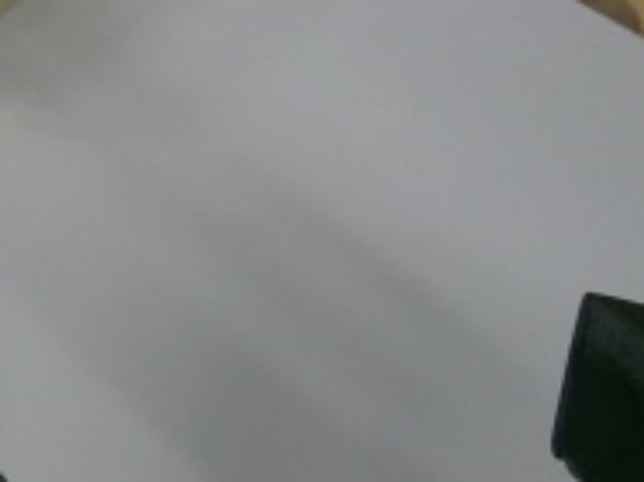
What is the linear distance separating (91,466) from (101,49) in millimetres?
178

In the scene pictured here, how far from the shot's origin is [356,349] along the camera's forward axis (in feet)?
0.914

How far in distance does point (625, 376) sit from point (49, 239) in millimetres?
238

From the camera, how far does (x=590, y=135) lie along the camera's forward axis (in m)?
0.331

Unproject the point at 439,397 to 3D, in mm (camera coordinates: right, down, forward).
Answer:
(41, 56, 275)

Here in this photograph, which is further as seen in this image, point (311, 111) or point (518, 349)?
point (311, 111)

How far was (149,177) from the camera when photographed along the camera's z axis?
0.976ft

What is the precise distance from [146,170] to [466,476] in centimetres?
16.7

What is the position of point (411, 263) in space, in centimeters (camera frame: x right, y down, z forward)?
(3.3, 0.9, 29.6)

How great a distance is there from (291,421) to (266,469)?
19mm

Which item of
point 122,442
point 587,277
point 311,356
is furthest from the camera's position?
point 587,277

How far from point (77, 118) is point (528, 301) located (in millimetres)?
193

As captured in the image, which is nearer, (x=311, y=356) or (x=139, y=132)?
(x=311, y=356)

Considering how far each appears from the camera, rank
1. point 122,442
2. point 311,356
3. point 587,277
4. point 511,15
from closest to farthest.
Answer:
point 122,442, point 311,356, point 587,277, point 511,15

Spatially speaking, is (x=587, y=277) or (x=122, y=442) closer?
(x=122, y=442)

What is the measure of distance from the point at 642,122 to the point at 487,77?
0.211 ft

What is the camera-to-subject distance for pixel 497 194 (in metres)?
0.313

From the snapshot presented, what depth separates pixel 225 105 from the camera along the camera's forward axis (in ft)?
1.036

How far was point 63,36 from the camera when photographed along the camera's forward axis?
32.1cm

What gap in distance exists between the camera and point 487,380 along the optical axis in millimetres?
280

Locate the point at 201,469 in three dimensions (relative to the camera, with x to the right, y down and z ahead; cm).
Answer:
(-4.2, 7.9, 25.2)

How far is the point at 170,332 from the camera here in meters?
0.272

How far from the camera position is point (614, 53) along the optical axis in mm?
350
